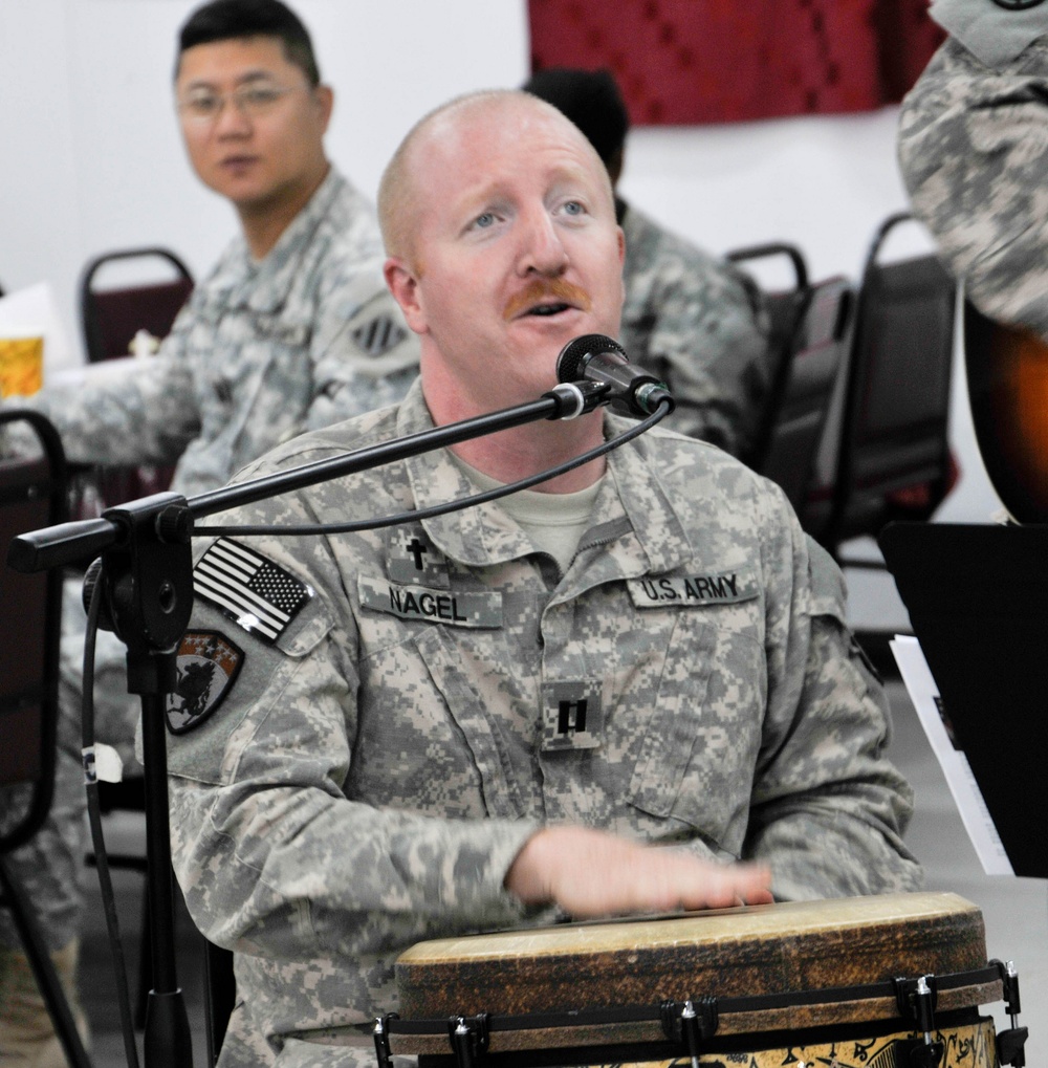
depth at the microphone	2.26 m.
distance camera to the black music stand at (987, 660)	2.35 m.
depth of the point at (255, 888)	2.29 m.
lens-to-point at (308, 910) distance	2.27 m.
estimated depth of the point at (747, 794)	2.53 m.
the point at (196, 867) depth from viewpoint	2.32 m.
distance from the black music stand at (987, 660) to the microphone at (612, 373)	0.41 m.
